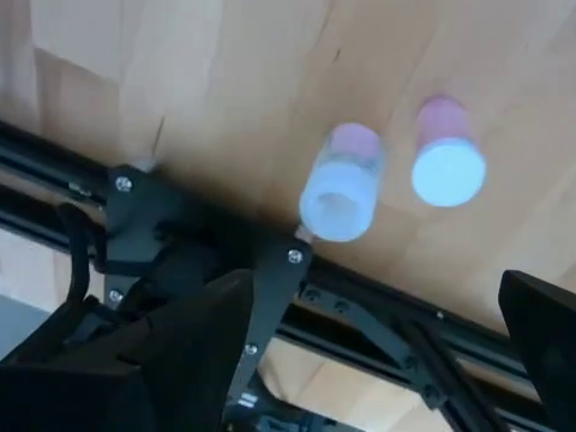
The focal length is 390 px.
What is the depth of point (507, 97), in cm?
18.4
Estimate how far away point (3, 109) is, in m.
0.234
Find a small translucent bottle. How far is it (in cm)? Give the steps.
Pixel: (339, 198)
Edges: (311, 171), (378, 194)
Apparent size = √((378 − 311)² + (194 − 171)²) = 71 px
Actual size ≈ 3.1 cm
Distance from the camera = focal length × actual size / apparent size = 390 × 3.1 / 71 = 17.0 cm
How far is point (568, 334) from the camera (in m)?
0.077
